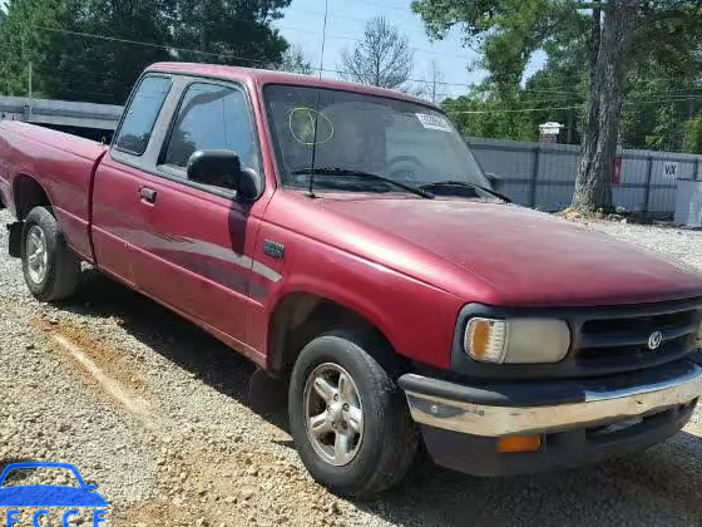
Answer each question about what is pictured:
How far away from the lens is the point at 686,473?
422 centimetres

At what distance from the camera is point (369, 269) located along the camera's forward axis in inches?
130

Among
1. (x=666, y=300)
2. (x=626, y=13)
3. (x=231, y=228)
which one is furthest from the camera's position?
(x=626, y=13)

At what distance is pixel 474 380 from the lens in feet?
9.91

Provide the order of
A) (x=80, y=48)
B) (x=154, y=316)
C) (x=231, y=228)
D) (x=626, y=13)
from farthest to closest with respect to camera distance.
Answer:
(x=80, y=48), (x=626, y=13), (x=154, y=316), (x=231, y=228)

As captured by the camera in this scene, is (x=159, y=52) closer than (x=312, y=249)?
No

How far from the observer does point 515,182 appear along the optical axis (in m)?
24.3

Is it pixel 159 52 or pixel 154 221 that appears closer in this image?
pixel 154 221

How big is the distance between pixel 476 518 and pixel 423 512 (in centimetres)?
25

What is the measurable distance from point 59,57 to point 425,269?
43312 millimetres

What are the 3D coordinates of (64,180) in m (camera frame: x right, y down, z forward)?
(-2.15, -0.62, 5.84)

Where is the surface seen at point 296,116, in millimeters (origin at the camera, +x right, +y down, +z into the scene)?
(-304, -820, 4339)

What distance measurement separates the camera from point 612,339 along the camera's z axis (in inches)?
125

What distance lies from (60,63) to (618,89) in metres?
31.5

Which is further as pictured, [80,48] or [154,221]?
[80,48]

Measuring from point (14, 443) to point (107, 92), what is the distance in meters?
41.9

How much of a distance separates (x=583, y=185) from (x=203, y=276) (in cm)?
1884

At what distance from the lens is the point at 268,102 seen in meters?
4.34

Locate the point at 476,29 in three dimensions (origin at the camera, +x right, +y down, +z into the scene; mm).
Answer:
(3446, -6394, 21323)

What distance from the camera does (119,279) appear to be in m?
5.26

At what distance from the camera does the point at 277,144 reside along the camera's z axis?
416 cm

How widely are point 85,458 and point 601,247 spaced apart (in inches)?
104

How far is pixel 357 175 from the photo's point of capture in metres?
4.28
